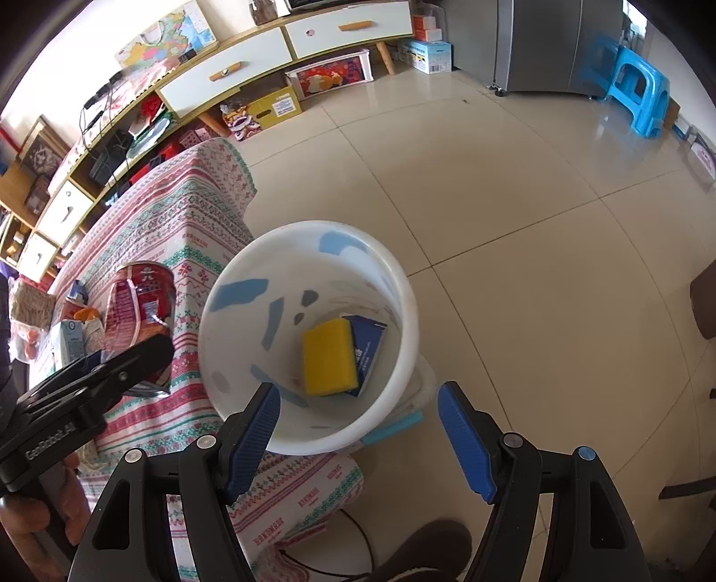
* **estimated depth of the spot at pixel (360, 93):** 802 millimeters
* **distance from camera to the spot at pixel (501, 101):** 687 millimeters
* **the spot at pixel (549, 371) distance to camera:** 421 millimeters
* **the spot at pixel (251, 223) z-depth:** 653 millimeters
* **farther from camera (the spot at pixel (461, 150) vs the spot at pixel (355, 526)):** the spot at pixel (461, 150)
